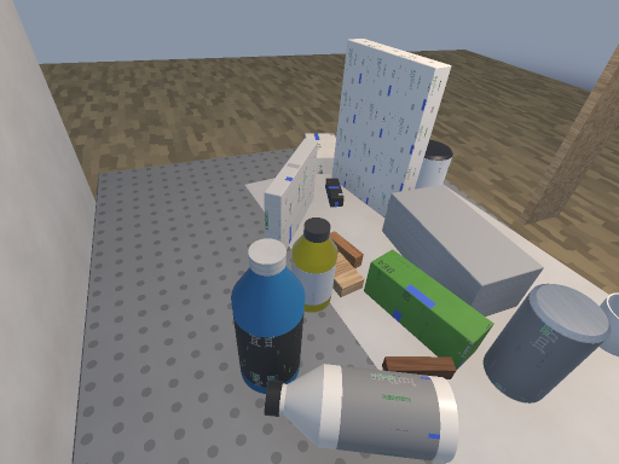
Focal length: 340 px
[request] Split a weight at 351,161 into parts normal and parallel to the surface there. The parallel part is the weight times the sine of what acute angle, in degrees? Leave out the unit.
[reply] 90
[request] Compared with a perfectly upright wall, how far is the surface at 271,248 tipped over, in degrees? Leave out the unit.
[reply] 90
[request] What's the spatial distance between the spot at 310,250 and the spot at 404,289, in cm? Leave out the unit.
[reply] 12
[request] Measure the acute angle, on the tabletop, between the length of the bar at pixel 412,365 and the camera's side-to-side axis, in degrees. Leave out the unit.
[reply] 1
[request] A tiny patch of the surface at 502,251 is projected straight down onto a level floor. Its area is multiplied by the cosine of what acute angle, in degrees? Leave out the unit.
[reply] 0
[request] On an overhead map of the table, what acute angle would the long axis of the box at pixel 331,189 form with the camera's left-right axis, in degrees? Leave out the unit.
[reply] 84
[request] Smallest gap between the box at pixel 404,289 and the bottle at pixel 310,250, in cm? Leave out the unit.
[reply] 5
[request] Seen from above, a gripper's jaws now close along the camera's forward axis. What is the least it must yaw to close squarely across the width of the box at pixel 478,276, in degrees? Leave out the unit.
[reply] 69
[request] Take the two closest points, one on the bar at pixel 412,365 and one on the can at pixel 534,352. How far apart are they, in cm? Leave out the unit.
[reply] 4
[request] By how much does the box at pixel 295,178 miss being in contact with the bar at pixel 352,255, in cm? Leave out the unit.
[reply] 5
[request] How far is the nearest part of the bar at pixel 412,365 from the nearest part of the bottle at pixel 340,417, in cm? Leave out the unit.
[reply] 2
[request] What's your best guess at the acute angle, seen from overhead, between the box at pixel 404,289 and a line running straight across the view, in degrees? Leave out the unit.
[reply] 52
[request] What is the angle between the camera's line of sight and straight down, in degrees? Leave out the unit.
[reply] 50
